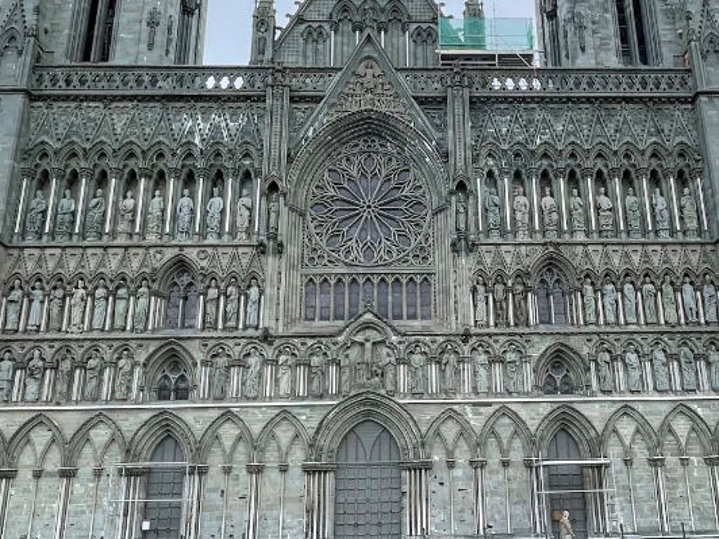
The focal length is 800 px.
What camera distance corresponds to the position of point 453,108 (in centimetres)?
2864

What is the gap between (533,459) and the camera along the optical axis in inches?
974

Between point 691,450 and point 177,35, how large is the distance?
25733 millimetres

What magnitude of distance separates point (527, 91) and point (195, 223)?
42.3ft

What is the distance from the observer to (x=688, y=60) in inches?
1158

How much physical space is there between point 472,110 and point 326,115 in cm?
536

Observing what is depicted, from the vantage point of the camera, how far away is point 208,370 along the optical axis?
85.8 feet

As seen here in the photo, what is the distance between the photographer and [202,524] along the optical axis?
2492 cm

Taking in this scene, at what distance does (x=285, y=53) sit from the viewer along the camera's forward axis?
105ft

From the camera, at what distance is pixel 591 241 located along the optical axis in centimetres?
2689

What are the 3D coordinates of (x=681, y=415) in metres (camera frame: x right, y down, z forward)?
(10.28, 4.65, 25.03)

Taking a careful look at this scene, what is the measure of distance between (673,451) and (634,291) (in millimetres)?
5285

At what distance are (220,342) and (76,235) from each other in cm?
639

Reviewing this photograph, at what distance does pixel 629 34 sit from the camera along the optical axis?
31.9 meters

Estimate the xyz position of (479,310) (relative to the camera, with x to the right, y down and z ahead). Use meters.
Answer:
(3.99, 1.33, 26.39)

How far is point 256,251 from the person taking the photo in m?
27.3

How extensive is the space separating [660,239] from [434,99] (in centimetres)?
956

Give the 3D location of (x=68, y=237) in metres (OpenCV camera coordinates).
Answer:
(-9.74, -1.15, 28.06)
